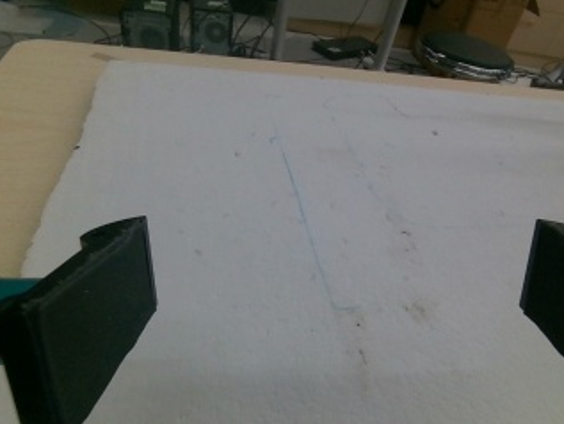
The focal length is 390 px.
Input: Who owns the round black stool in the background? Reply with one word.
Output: Unknown
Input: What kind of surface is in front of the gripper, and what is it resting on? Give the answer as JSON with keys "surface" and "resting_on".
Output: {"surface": "white sheet with stains and faint lines", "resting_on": "light wooden table"}
Input: What's the depth of the surface at (x=121, y=293) in this frame? No need to be exact. Write numbers in words.
Output: Seven centimetres.
Input: Which one's further back, the white mat @ (x=305, y=220) or the surface at (x=139, y=234)?
Output: The white mat @ (x=305, y=220).
Input: What depth does the camera see the surface at (x=79, y=202) at? No need to be exact. Write numbers in words.
Output: Twenty-one centimetres.
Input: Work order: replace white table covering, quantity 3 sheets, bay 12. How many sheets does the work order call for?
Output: 3 sheets
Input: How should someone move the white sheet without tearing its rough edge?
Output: Lift it gently with both hands.
